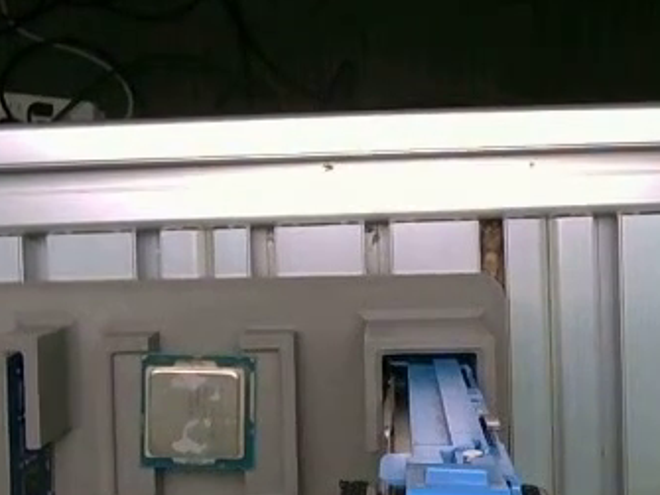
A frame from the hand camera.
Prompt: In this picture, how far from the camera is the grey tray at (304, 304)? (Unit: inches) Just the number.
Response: 10.5

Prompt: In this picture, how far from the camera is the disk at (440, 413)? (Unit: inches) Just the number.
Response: 7.3

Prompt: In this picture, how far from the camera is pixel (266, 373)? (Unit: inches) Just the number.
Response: 10.2

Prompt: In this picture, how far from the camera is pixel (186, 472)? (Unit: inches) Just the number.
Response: 10.6

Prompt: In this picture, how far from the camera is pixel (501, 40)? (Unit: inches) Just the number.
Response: 42.5

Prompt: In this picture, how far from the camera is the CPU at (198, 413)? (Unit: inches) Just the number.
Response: 10.2

